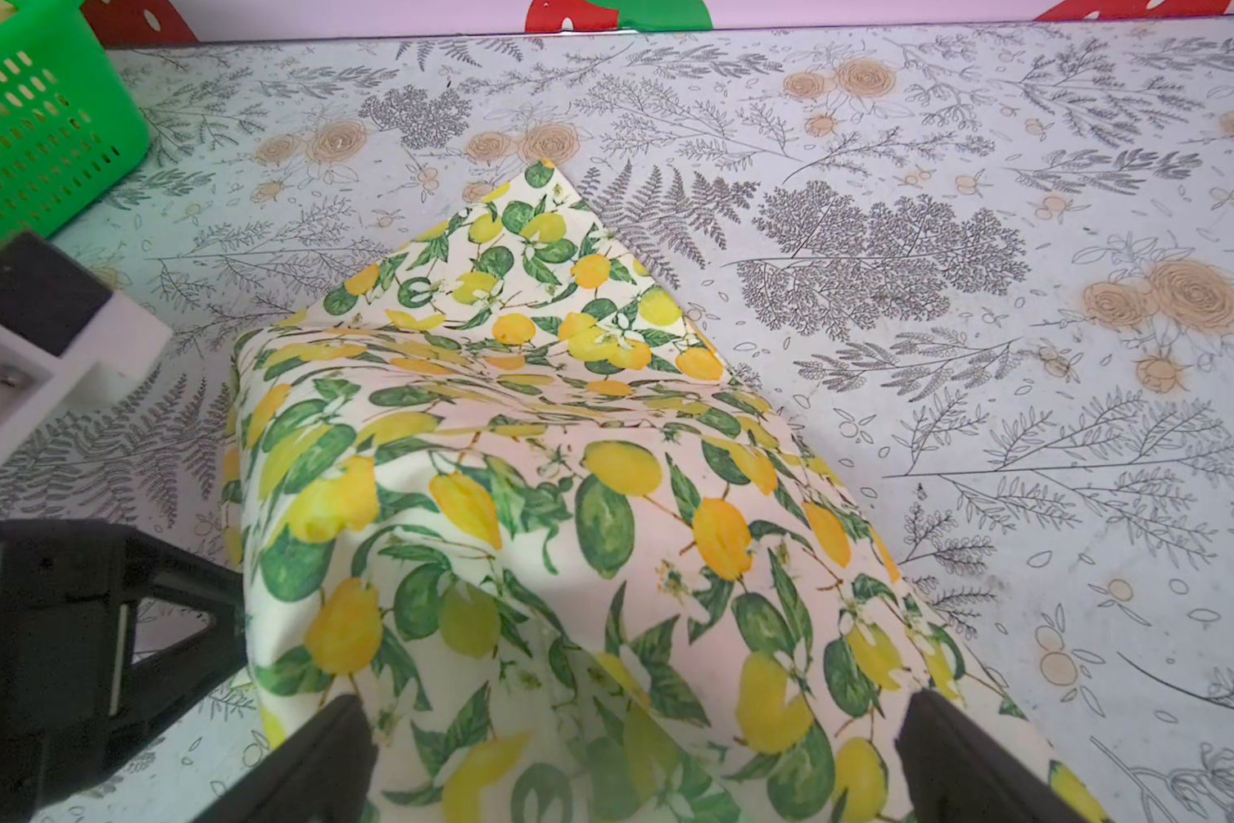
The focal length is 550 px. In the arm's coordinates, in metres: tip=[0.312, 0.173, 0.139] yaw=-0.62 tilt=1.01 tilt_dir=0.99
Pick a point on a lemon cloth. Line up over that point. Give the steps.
Lemon cloth: pixel (551, 543)
Where the gripper would land: (662, 754)
Gap right in the image ≈ -0.023 m
Gap up in the image ≈ 0.037 m
Image right, in the arm's axes = (cos(yaw), sin(yaw)) = (cos(-0.62), sin(-0.62)) = (0.814, -0.581)
Image up, in the arm's axes = (-sin(yaw), cos(yaw)) = (0.581, 0.814)
Move = gap right · image right + gap up · image up = -0.023 · (0.814, -0.581) + 0.037 · (0.581, 0.814) = (0.003, 0.043) m
Target = tip + move = (0.312, 0.173) + (0.003, 0.043) = (0.315, 0.216) m
Distance to move = √(0.003² + 0.043²) = 0.043 m
Lined up before the move (within 0.02 m)? 0.043 ≥ 0.02, so no
